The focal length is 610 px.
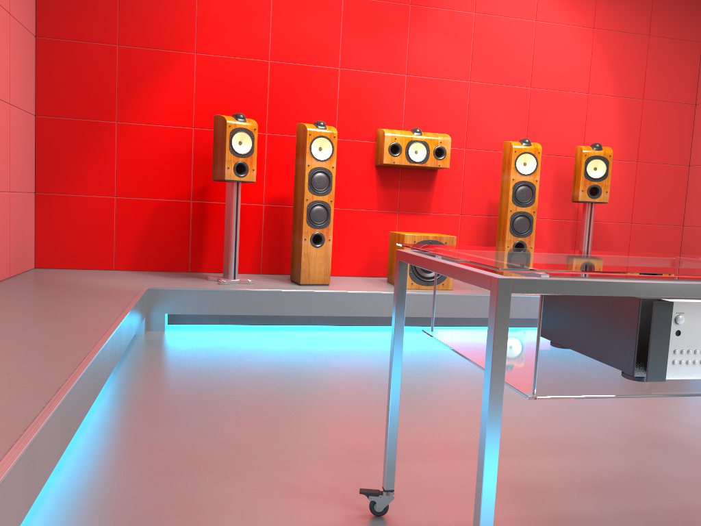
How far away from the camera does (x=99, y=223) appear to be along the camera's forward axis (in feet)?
13.5

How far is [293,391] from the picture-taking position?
251 cm

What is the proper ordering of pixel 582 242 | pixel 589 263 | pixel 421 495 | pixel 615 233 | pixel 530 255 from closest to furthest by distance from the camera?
pixel 589 263 → pixel 530 255 → pixel 421 495 → pixel 582 242 → pixel 615 233

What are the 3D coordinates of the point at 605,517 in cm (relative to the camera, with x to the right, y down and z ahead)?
(67, 66, 159)

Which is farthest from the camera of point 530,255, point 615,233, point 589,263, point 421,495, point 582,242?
point 615,233

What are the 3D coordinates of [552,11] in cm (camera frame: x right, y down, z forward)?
(154, -192, 465)

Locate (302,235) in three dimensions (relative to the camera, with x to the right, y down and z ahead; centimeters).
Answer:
(-30, -18, 384)

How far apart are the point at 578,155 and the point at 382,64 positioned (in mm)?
1564

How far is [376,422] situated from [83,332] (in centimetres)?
115

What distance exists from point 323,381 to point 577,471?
115 centimetres

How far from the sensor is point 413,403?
7.98 feet

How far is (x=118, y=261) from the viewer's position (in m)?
4.16

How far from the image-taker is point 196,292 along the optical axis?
352 cm

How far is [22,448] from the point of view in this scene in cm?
123

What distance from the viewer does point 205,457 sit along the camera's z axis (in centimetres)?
182

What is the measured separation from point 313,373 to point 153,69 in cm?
250

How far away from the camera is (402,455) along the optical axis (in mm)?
1920

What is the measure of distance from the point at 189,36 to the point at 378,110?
1.39 metres

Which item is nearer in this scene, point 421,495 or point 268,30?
point 421,495

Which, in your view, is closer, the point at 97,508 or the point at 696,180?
the point at 97,508

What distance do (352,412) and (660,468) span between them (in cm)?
104

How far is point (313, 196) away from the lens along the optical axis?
384cm

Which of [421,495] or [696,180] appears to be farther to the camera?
[696,180]
